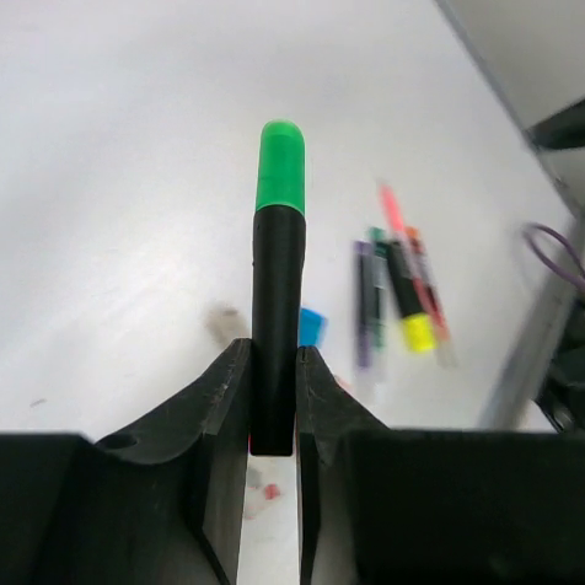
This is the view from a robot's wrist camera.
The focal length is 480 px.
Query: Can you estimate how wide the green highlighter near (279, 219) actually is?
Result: Around 1.3 centimeters across.
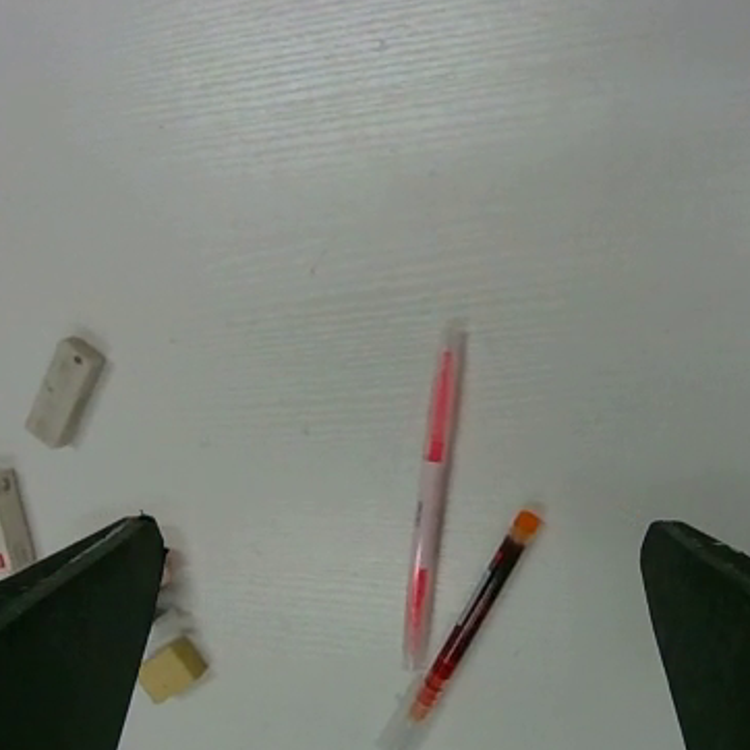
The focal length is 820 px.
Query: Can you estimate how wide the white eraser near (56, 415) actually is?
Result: Around 2.5 centimeters across.
